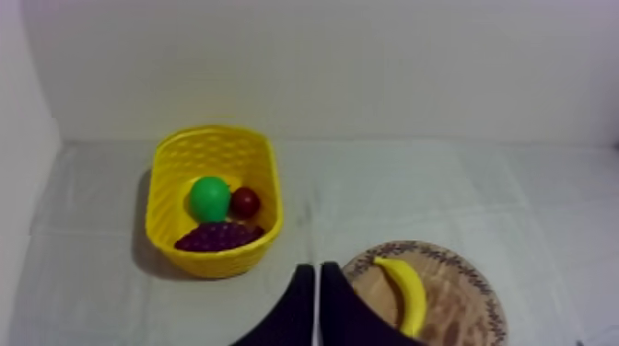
> Now find how far the small red fruit at (245, 201) is from the spot at pixel (308, 185). In inches, please.
about 5.7 inches
> I'd like the distance from the camera to the spot at pixel (474, 241). In inches, please.
about 24.8 inches
> Please report how much more distance separates the camera from the spot at pixel (461, 129) than from the spot at pixel (44, 265). In inches, please.
about 12.3 inches
